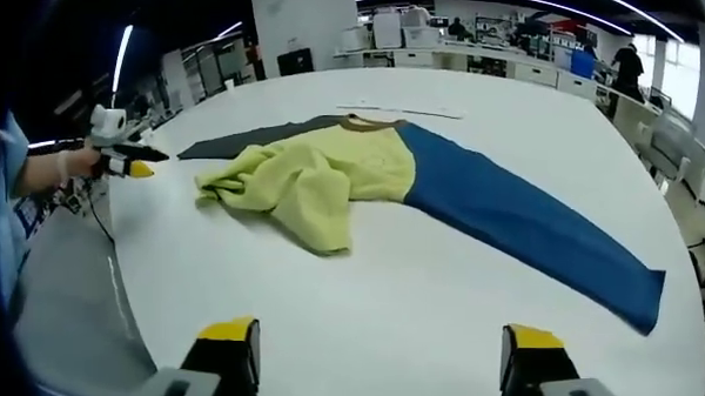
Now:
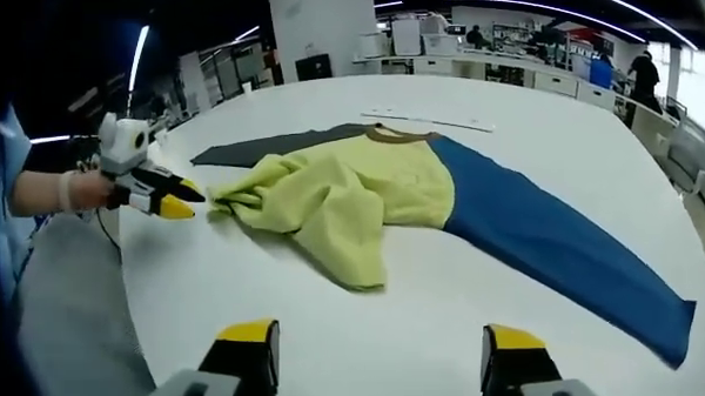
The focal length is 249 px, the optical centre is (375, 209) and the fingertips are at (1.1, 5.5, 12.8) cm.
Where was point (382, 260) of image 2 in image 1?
[349, 231]
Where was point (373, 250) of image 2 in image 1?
[341, 223]
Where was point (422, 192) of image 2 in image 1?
[386, 171]
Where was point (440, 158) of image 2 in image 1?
[405, 142]
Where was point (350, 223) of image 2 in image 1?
[320, 199]
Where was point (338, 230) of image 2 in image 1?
[311, 207]
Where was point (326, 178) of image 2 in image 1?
[299, 162]
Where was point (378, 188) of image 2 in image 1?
[345, 169]
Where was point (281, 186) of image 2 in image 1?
[260, 171]
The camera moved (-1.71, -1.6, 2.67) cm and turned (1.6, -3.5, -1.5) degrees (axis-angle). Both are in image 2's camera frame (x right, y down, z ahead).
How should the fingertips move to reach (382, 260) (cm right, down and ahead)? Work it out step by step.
In image 1: (349, 231)
Lens distortion: small
Without the rotation = (349, 231) rotated by (-1.6, 3.5, 1.5) degrees = (364, 237)
Disparity in y = 237 - 260 = -23 px
Pixels from centre = 237 - 209 = 28 px
Depth = (focal length * move down - pixels from centre * move ahead) / disparity = (249 * (-1.6) - 28 * 2.67) / (-23) = (-398.4 - 74.76) / (-23) = -473.16 / (-23) = 20.6 cm
Right of the camera = (x - centre x) * depth / focal length = (382 - 375) * 20.6 / 249 = 0.6 cm
Down from the camera = (y - centre y) * depth / focal length = (260 - 209) * 20.6 / 249 = 4.2 cm
From the fingertips = (right, down, depth) - fingertips = (0.6, 4.2, 20.6) - (1.1, 5.5, 12.8) = (-0.5, -1.3, 7.8) cm
If I closed now, would that point be between the fingertips? no
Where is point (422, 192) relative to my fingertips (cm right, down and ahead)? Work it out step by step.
In image 1: (386, 171)
Lens distortion: small
Without the rotation = (386, 171) rotated by (-1.6, 3.5, 1.5) degrees = (402, 178)
Disparity in x = 402 - 422 = -20 px
Pixels from centre = 402 - 375 = 27 px
Depth = (focal length * move right - pixels from centre * move ahead) / disparity = (249 * (-1.71) - 27 * 2.67) / (-20) = (-425.79 - 72.09) / (-20) = -497.88 / (-20) = 24.9 cm
Right of the camera = (x - centre x) * depth / focal length = (422 - 375) * 24.9 / 249 = 4.7 cm
Down from the camera = (y - centre y) * depth / focal length = (192 - 209) * 24.9 / 249 = -1.7 cm
From the fingertips = (right, down, depth) - fingertips = (4.7, -1.7, 24.9) - (1.1, 5.5, 12.8) = (3.6, -7.2, 12.1) cm
If I closed now, would that point be between the fingertips? no
